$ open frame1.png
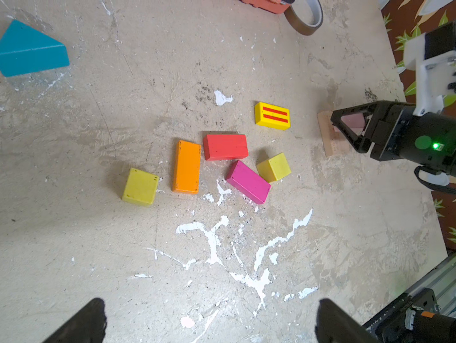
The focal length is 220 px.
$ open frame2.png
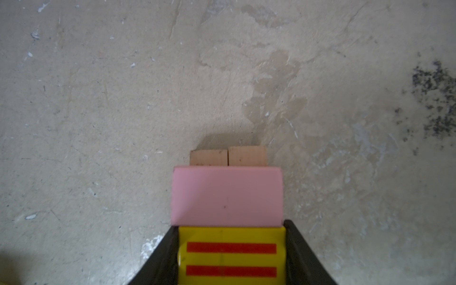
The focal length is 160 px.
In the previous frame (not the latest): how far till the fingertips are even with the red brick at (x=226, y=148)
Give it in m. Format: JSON {"result_m": 0.215}
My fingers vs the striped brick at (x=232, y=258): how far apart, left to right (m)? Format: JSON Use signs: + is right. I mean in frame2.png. {"right_m": 0.003}
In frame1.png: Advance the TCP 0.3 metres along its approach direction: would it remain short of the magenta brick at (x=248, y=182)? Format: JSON {"result": false}
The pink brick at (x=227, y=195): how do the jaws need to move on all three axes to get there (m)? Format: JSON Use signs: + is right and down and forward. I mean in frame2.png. {"right_m": 0.001, "down_m": -0.026, "forward_m": 0.002}
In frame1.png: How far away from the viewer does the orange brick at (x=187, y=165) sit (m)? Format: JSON {"result_m": 0.258}
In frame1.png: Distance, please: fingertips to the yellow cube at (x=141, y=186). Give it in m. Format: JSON {"result_m": 0.151}
